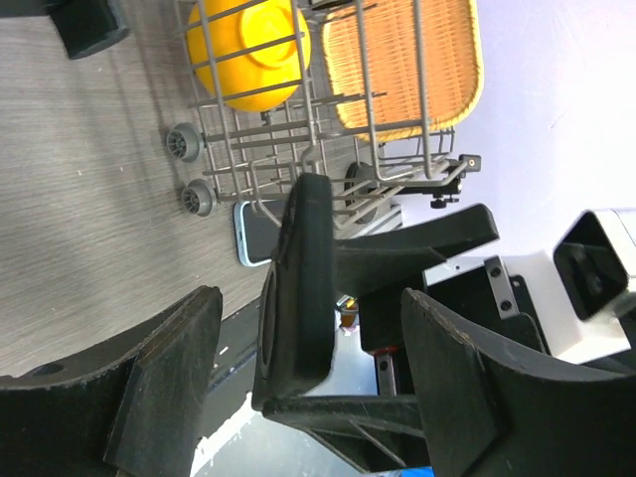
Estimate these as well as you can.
### From where this photo was taken, how far away is the surface at (185, 265)? Round it. Tell me briefly.
Roughly 15 in.

### From where this photo was taken, how far away is the surface at (598, 339)? Round it. Tell me briefly.
Roughly 7 in.

### From where this photo was taken, how far away is the surface at (504, 443)? Round it. Tell me briefly.
Roughly 3 in.

